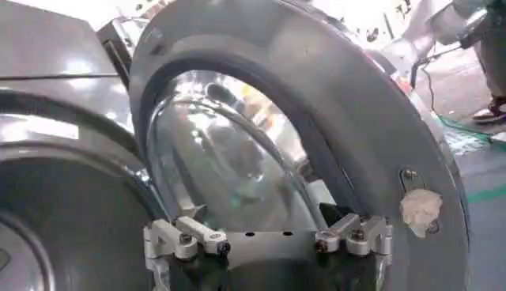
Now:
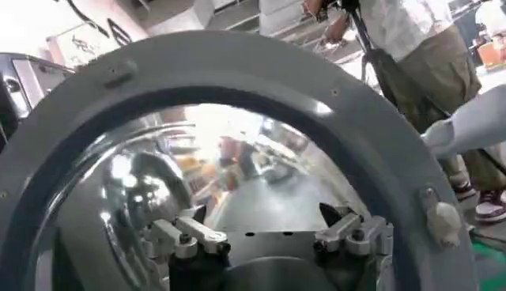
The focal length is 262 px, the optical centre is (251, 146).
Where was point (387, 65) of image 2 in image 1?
out of view
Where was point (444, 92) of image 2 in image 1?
out of view
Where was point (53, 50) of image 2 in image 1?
out of view
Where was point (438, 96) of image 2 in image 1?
out of view
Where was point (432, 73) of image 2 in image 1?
out of view
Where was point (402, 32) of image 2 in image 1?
out of view
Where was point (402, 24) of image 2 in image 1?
out of view
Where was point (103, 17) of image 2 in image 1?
out of view
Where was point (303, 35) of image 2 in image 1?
out of view
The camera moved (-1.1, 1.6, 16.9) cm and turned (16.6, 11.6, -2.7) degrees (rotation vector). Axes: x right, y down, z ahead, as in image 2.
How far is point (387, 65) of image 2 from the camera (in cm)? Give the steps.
Match in image 1: out of view, so can't triangulate
Depth by eye: about 122.1 cm
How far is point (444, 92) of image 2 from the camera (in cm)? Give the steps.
Match in image 1: out of view, so can't triangulate
Depth by eye: about 113.9 cm
